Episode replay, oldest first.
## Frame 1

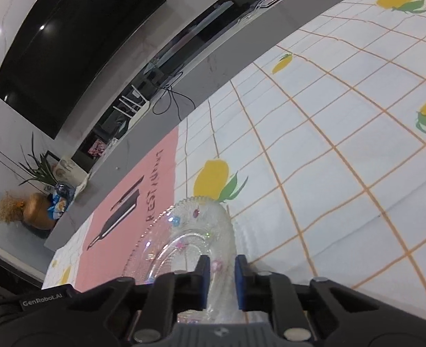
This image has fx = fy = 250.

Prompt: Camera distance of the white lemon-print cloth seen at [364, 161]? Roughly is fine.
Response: about 6 inches

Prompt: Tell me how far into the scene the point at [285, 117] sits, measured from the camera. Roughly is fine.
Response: about 9 inches

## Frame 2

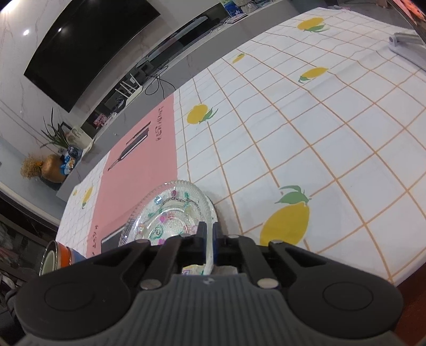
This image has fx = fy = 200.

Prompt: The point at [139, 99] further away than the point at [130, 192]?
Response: yes

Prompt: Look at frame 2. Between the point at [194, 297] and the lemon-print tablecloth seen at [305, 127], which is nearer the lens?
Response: the point at [194, 297]

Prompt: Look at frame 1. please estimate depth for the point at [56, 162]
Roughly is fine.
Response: about 71 inches

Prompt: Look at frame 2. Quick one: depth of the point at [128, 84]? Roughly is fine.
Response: about 58 inches

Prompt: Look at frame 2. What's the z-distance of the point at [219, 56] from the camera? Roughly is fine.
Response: about 50 inches

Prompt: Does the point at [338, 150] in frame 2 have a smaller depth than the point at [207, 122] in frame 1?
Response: yes

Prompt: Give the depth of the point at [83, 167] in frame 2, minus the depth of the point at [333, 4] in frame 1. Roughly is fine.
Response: 27 inches

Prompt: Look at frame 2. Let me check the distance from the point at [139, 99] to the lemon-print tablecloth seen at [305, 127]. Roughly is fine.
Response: about 58 inches

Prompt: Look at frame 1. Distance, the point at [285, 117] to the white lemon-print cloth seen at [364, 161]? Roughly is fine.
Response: about 4 inches

